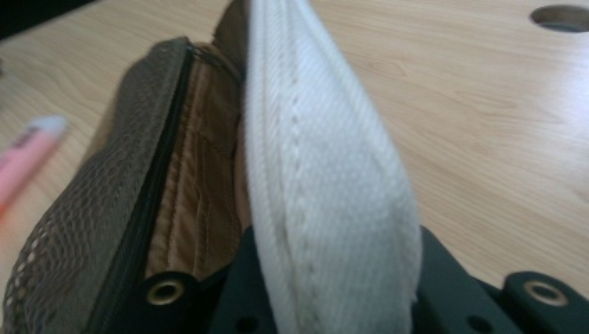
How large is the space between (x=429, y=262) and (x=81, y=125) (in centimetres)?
27.8

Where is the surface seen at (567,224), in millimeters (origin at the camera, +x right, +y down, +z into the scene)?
(127, 26, 138)

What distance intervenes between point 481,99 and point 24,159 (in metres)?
0.314

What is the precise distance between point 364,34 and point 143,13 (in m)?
0.300

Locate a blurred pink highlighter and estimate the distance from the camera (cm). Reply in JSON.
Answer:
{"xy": [27, 157], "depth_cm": 20.8}

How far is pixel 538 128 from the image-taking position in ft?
0.580

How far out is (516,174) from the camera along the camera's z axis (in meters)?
0.159

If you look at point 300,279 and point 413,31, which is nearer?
point 300,279

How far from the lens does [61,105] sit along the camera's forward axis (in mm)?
273

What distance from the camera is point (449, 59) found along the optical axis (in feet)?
0.765

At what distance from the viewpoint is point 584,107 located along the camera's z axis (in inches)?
7.15

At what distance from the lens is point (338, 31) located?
11.34 inches

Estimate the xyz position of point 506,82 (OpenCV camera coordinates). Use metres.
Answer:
(0.147, -0.058, 0.206)

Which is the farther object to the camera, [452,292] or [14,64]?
[14,64]

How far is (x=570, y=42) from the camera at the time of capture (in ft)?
0.737

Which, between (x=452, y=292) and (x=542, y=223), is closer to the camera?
(x=452, y=292)

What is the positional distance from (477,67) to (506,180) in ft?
0.347

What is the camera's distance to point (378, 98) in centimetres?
21.5
